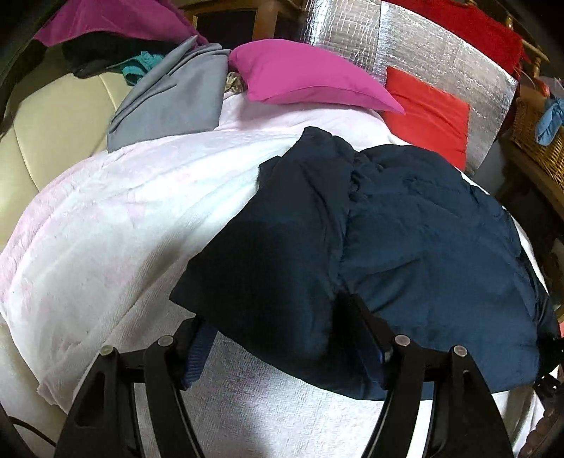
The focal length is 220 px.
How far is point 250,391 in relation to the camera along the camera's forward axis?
0.384ft

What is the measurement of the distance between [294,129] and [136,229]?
38.9cm

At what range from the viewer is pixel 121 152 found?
31.2cm

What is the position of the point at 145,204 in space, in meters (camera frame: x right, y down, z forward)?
(-0.160, -0.045, 0.218)

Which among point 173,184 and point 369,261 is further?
point 173,184

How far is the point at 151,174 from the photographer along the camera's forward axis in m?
0.265

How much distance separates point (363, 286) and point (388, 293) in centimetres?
1.7

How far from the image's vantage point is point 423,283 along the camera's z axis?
11.7 cm

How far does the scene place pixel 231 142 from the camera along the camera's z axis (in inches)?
13.83

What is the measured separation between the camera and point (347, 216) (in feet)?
0.507

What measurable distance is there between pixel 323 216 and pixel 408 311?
0.275 ft

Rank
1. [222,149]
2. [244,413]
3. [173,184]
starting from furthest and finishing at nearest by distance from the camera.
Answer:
[222,149]
[173,184]
[244,413]

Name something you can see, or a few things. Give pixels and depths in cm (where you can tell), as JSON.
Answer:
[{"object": "red cloth", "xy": [427, 113], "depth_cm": 56.4}, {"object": "silver foil panel", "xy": [423, 53]}, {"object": "grey garment", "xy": [169, 102], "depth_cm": 35.7}, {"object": "dark navy garment", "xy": [405, 229], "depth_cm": 14.5}, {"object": "magenta pillow", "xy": [303, 78], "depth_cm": 32.8}, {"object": "wicker basket", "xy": [536, 141]}]

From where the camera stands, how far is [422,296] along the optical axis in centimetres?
11.1

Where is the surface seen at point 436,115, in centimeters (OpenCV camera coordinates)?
(59.5, -48.4, 55.6)

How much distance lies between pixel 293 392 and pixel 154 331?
0.109m

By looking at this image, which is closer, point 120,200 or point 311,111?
point 120,200

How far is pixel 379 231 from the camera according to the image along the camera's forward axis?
0.464ft
